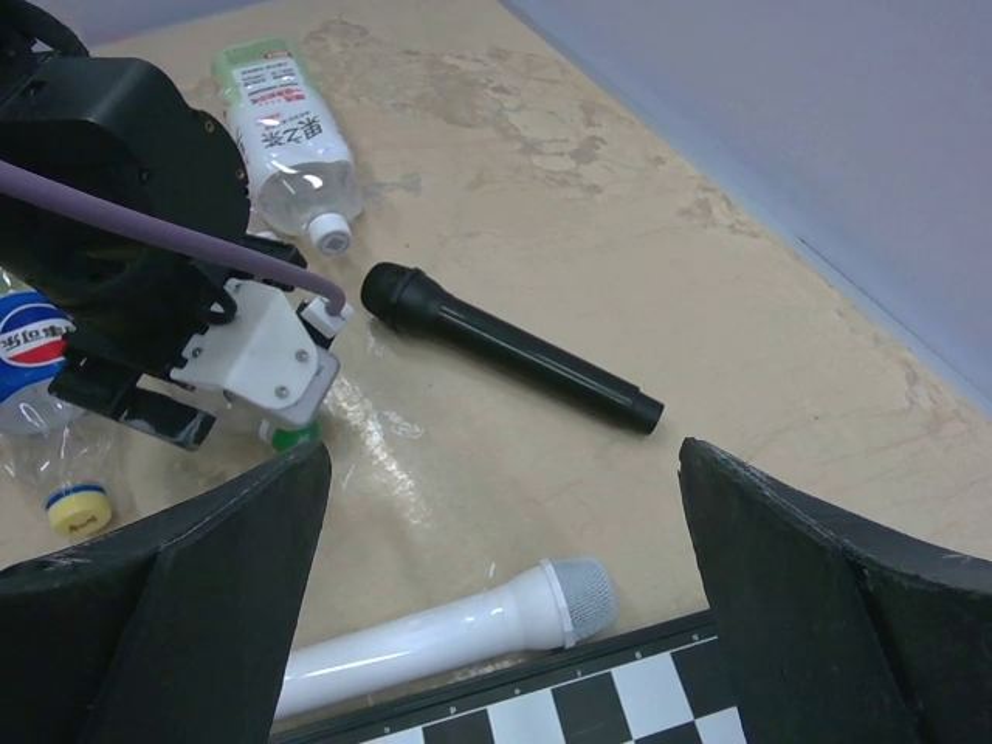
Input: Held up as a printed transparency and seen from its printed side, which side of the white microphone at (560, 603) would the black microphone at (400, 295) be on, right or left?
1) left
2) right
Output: 1)
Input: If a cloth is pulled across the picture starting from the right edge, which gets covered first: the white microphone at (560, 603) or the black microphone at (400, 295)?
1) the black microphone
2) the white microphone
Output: 2)
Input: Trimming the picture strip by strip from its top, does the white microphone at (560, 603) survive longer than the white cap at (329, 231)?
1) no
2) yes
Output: 2)
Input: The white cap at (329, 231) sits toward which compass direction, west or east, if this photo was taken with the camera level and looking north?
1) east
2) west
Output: 2)
